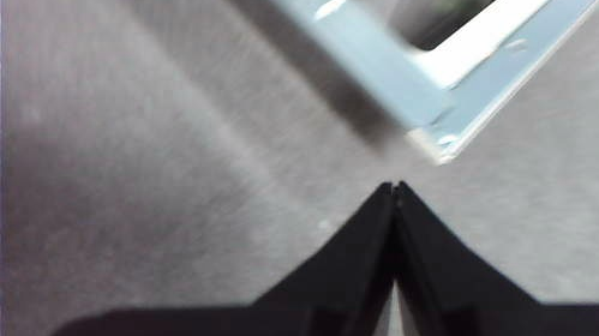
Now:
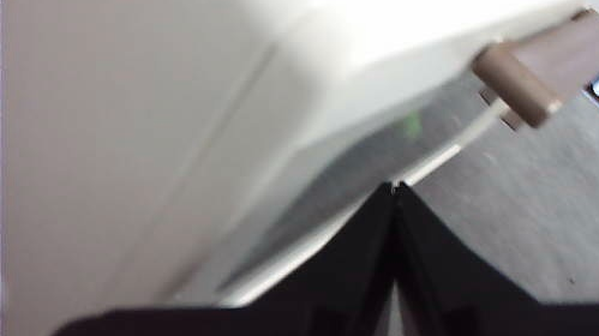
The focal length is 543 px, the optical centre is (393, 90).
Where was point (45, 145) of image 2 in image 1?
out of view
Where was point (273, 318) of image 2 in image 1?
on the gripper
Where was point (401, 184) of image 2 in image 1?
on the gripper
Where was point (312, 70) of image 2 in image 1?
out of view
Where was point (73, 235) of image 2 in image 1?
out of view
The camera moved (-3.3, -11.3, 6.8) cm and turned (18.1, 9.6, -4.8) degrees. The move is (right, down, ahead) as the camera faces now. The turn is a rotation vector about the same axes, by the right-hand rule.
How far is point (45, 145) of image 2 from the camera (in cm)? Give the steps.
In image 1: out of view, so can't triangulate
Depth by eye ≈ 13.5 cm
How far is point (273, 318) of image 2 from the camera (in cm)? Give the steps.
In image 1: it moves with the camera, so can't triangulate
Depth by eye ≈ 5.6 cm
